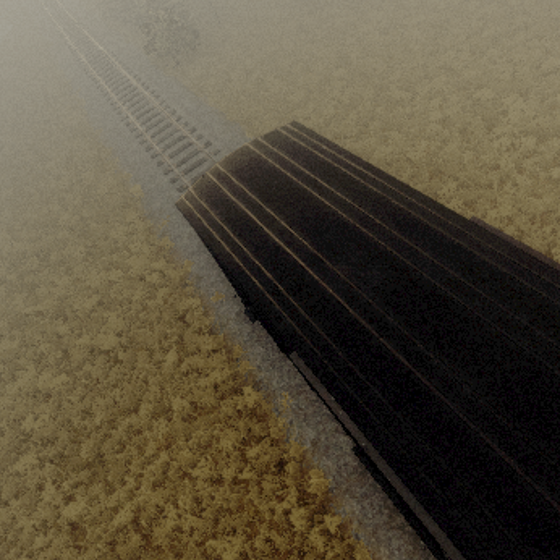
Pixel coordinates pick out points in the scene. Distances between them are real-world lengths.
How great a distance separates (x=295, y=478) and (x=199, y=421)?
3.30 m

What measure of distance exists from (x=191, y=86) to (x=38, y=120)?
46.2 ft

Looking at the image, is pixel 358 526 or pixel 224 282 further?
pixel 224 282

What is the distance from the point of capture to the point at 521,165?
15.7 m

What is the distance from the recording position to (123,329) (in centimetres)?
1781

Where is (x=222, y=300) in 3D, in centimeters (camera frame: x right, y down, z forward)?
(-186, 63, 1649)

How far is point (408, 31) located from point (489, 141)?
9.01 meters

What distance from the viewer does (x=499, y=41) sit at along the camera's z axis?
20.6m

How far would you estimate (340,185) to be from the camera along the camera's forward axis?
9784mm

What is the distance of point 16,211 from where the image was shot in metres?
26.7

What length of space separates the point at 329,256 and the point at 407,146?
37.5 ft

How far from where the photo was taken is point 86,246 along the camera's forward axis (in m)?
22.1

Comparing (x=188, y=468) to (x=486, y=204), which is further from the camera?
(x=486, y=204)

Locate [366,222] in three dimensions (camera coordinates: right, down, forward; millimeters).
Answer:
(1455, -985, 8811)

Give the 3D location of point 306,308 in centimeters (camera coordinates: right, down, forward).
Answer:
(41, 44, 821)

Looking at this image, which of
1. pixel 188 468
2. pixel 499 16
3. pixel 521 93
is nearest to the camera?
pixel 188 468

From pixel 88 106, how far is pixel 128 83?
3073mm

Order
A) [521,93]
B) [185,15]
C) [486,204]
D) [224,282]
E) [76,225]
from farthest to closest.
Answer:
[185,15] > [76,225] > [521,93] > [224,282] > [486,204]

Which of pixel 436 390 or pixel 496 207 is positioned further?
pixel 496 207

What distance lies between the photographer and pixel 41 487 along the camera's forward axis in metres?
15.0

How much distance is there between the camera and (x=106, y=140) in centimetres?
2808

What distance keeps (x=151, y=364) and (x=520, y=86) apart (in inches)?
623
